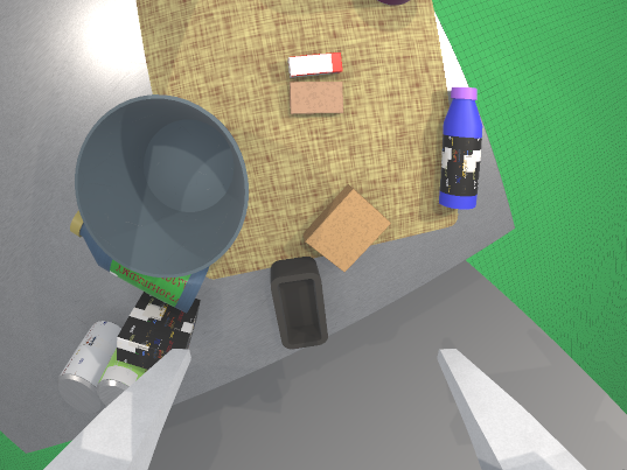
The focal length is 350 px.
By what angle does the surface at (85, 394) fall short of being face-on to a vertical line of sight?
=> 1 deg.
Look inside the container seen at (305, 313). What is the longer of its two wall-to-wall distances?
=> 8.7 centimeters.
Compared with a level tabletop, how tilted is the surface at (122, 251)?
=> 83 deg.
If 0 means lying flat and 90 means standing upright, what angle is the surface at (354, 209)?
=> 0 deg.
